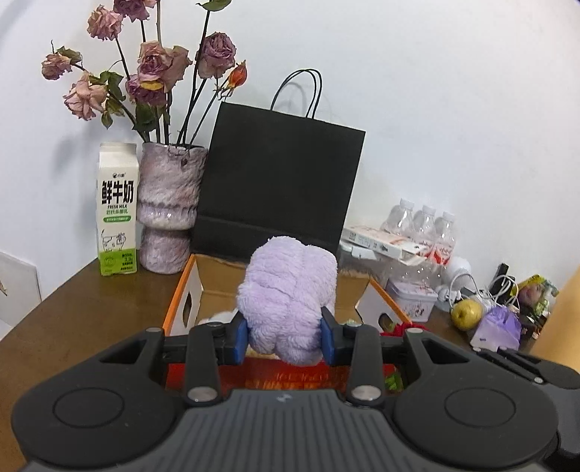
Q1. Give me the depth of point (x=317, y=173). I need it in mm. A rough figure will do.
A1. Roughly 449 millimeters

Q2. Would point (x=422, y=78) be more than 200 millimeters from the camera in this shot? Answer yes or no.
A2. Yes

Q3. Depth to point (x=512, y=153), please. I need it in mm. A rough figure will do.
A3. Roughly 555 millimeters

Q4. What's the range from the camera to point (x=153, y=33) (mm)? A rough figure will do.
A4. Roughly 440 millimeters

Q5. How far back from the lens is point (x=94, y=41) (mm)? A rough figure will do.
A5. Roughly 425 millimeters

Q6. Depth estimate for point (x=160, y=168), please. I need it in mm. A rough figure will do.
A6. Roughly 415 millimeters

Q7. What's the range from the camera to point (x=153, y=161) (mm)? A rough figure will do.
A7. Roughly 413 millimeters

